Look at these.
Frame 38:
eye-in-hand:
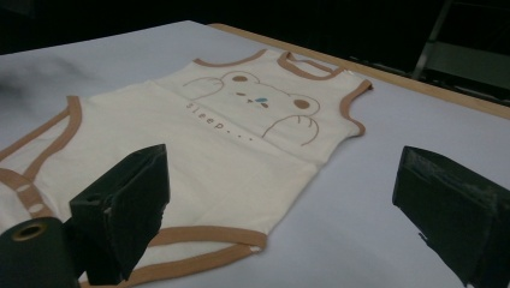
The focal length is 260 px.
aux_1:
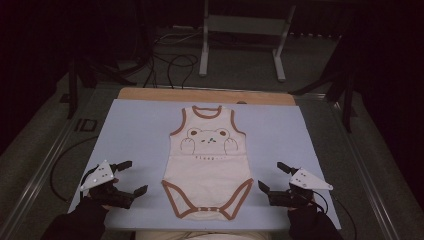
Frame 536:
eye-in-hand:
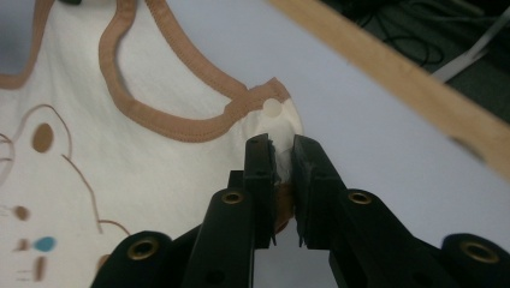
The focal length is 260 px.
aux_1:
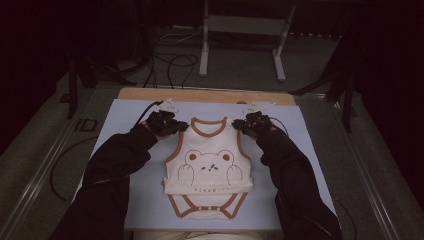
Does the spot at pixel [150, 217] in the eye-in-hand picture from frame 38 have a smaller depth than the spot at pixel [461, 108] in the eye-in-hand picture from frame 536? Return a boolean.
True
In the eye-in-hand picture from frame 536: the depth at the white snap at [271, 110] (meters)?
0.102 m.
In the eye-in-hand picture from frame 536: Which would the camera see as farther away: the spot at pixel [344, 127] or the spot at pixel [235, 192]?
The spot at pixel [344, 127].
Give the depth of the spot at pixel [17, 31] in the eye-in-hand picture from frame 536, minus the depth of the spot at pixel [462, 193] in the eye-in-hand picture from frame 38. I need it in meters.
0.232 m.
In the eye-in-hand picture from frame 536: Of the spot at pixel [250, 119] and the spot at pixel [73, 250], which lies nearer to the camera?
The spot at pixel [250, 119].
